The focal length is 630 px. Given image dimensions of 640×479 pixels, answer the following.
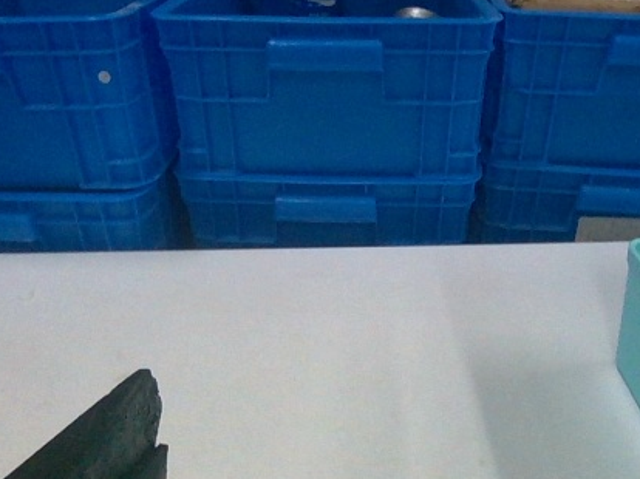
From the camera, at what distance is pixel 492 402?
0.427 meters

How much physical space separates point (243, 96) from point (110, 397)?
528mm

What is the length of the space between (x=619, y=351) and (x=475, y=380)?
0.354 ft

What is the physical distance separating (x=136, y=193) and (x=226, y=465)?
302mm

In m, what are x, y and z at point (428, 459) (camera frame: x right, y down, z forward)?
(0.069, 0.139, 0.389)

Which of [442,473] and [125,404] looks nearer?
[125,404]

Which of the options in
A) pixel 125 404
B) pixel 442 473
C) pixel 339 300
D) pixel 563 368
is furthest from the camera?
pixel 339 300

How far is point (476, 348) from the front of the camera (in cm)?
47.8

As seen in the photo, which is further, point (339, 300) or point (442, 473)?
point (339, 300)

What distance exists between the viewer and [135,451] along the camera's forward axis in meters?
0.092

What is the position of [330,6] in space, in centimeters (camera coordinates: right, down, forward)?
(1.5, -32.1, 86.0)

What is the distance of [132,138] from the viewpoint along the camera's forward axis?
583mm

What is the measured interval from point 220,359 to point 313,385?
78mm

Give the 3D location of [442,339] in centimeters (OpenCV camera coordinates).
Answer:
(9.8, 7.9, 49.0)

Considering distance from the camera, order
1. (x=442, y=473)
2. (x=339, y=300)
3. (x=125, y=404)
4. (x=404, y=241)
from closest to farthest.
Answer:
(x=125, y=404)
(x=442, y=473)
(x=339, y=300)
(x=404, y=241)

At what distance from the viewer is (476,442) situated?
0.398 meters

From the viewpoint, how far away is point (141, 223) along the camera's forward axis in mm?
620

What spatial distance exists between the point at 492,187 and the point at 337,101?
7.96 inches

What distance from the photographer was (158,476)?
0.347ft

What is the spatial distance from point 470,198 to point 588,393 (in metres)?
0.259

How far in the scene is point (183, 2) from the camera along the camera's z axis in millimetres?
623

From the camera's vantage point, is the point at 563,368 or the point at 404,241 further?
the point at 404,241

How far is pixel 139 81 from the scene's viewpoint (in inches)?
22.72
